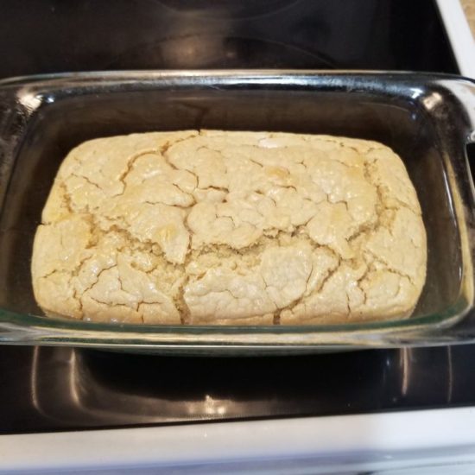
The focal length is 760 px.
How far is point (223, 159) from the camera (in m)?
0.416
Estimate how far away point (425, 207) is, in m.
0.416
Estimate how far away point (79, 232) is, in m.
0.399
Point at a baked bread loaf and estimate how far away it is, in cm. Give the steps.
Location: (229, 231)
Endpoints: (39, 231), (422, 231)
Apparent size = 422 - 39 = 383 px
Actual size ~ 20.0 cm
Depth = focal length * actual size / apparent size = 760 * 20.0 / 383 = 39.7 cm
